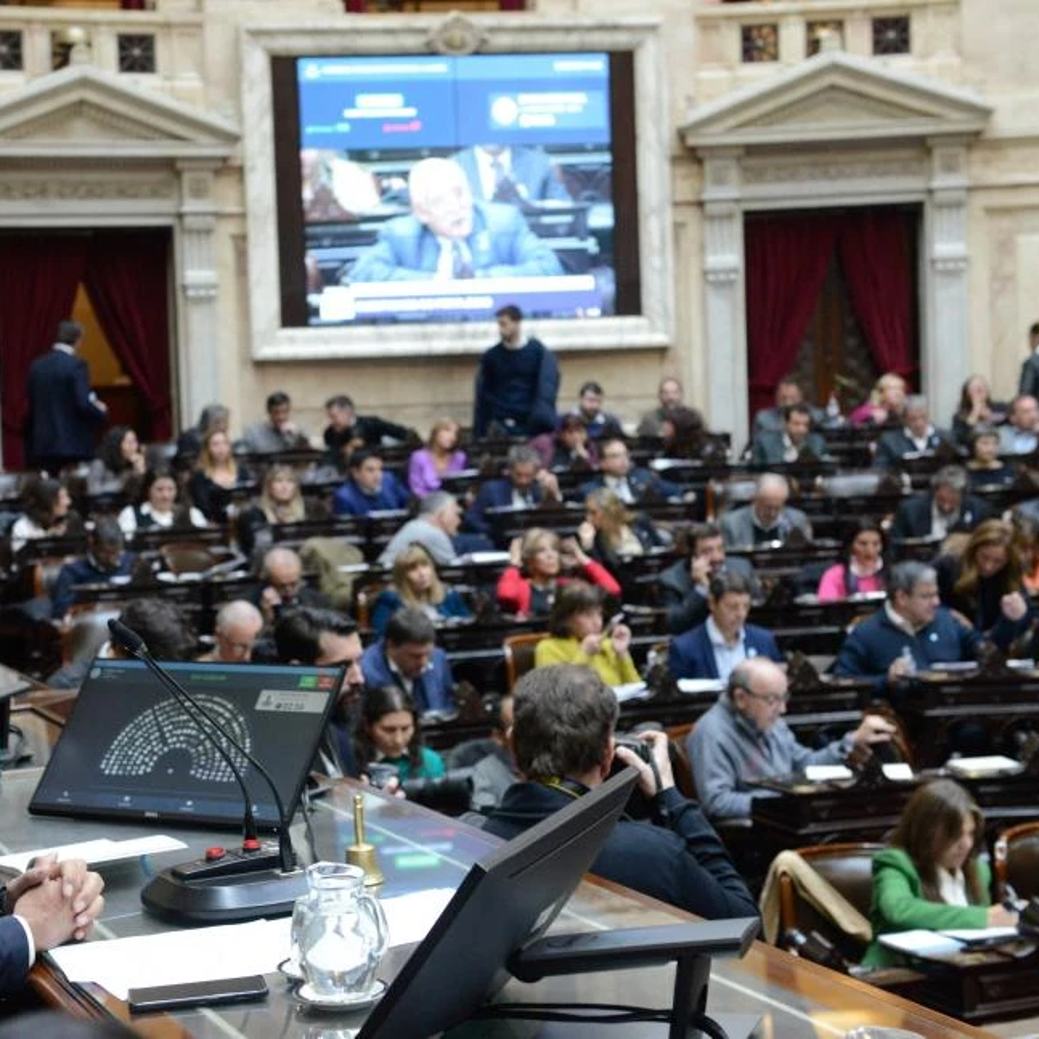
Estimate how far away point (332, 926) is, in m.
2.428
